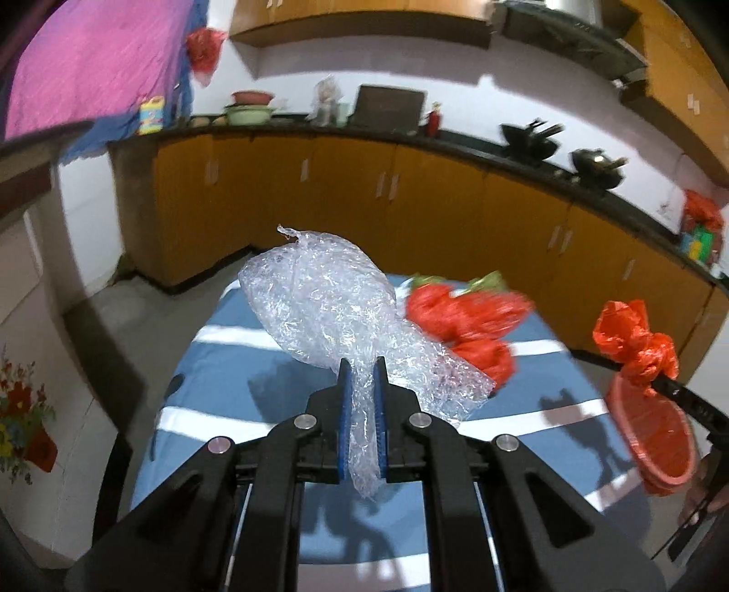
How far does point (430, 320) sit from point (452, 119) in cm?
149.7

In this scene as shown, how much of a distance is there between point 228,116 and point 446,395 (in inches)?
79.26

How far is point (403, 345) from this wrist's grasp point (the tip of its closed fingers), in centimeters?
2.3

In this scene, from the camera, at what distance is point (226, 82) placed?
135.2 cm

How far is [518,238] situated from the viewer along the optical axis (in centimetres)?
100.7

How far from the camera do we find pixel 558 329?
1.105m

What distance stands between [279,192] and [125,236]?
3.077 ft

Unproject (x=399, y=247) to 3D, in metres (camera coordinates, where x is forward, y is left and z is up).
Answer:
(1.220, -0.158, 0.215)

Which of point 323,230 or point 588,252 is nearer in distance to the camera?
point 588,252

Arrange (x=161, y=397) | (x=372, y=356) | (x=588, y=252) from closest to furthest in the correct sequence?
(x=372, y=356) → (x=161, y=397) → (x=588, y=252)

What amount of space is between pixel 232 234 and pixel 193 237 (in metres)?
0.256

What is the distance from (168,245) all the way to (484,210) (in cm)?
134.7

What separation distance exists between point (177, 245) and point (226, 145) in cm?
51.7

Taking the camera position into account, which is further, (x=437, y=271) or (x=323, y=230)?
(x=323, y=230)

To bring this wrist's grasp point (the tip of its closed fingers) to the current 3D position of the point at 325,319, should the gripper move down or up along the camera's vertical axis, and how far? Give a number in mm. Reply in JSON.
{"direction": "up", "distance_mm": 23}

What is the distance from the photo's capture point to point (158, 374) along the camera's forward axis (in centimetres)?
79.2

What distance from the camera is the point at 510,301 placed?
0.289 meters

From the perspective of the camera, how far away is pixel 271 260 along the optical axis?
16.1cm

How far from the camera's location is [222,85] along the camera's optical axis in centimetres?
133.5

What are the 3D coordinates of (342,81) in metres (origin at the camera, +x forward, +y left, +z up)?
(1.409, 0.137, 1.375)

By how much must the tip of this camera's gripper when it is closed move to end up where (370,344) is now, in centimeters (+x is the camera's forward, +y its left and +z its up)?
(0.3, -0.3, 1.1)

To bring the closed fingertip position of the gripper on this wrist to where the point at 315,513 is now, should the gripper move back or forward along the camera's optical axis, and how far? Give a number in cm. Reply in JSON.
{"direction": "forward", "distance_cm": 3.7}

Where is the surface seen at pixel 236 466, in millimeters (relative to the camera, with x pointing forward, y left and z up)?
(61, 35, -46)

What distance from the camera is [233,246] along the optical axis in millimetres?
1395

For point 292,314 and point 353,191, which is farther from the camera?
point 353,191

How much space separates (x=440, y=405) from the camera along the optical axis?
0.442ft

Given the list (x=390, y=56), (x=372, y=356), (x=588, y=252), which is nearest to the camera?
(x=372, y=356)
